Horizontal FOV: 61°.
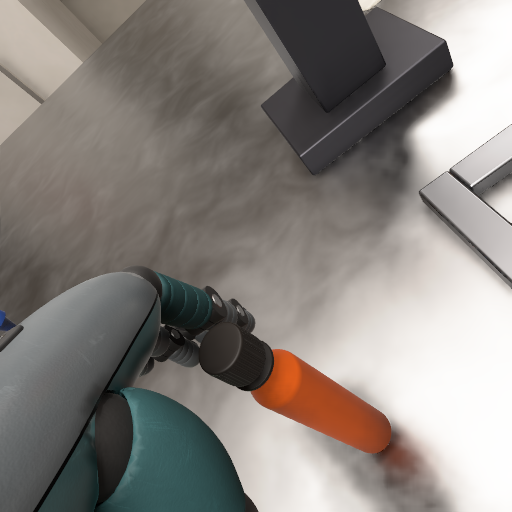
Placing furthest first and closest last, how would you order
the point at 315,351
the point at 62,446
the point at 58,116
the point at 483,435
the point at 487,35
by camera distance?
the point at 58,116 > the point at 487,35 > the point at 315,351 > the point at 483,435 > the point at 62,446

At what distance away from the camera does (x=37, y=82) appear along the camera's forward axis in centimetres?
174.4

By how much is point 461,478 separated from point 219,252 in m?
0.237

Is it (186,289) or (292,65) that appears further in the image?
(292,65)

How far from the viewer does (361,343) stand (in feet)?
0.833

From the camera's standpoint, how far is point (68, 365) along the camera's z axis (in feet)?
0.295

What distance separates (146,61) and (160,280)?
67.8cm

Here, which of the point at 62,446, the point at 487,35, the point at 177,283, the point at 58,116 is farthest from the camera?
the point at 58,116

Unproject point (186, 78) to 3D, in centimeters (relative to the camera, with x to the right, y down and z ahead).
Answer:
(-9.5, -24.3, 59.0)

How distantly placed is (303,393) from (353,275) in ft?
0.454

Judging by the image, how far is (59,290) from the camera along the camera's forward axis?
0.497 metres

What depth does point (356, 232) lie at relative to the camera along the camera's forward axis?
0.972ft

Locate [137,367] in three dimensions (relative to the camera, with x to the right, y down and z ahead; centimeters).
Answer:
(-3.0, 2.8, 10.9)

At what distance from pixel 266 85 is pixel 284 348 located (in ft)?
0.987

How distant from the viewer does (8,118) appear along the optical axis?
70.80 inches

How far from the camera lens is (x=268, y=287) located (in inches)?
12.48

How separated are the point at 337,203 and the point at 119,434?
0.848 ft

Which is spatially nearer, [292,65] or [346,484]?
[346,484]

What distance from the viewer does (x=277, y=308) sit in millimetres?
303

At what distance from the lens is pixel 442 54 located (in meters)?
0.310

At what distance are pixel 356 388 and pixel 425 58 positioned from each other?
0.769 ft

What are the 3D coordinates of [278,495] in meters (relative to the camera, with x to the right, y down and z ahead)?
(0.012, 0.132, 0.238)

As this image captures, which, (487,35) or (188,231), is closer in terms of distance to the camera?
(487,35)
